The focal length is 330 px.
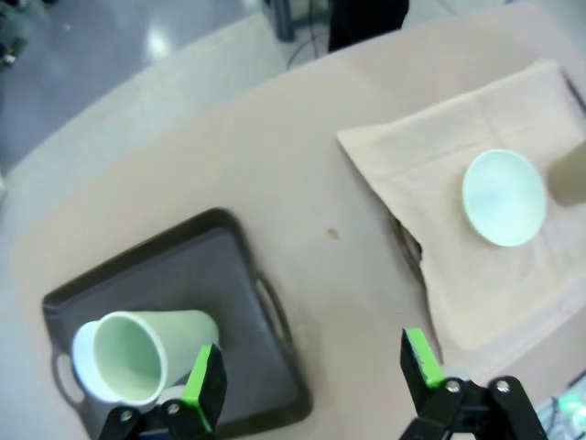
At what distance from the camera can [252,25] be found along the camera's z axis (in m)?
1.50

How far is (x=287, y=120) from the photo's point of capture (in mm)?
440

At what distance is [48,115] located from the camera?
1665mm

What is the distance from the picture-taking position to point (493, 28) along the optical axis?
41.5 centimetres

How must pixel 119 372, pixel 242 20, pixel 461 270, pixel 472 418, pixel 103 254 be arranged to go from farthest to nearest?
pixel 242 20 > pixel 103 254 > pixel 461 270 > pixel 119 372 > pixel 472 418

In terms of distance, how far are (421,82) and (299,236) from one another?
27.9 cm

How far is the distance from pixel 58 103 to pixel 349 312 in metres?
2.22

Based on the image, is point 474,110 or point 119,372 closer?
point 119,372

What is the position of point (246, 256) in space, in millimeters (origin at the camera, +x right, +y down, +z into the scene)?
(-57, 38, 407)

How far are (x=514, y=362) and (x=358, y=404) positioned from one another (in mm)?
219

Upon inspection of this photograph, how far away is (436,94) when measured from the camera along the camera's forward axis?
1.361 ft

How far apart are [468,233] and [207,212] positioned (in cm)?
32.7

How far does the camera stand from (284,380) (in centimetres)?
38.8

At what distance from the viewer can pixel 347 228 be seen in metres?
0.41

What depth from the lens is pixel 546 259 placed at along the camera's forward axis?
1.151ft

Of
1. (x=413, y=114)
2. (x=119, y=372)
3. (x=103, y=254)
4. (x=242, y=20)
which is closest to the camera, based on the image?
(x=119, y=372)

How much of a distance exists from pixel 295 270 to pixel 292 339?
87mm

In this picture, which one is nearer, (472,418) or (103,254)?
(472,418)

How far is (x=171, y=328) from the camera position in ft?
0.96

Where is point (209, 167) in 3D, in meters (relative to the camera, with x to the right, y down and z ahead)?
(-0.116, -0.080, 0.447)

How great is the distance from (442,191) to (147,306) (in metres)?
0.42

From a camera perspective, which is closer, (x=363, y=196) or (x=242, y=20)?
(x=363, y=196)

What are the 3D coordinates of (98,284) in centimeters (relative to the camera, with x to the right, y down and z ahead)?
(-29.6, 9.0, 44.3)
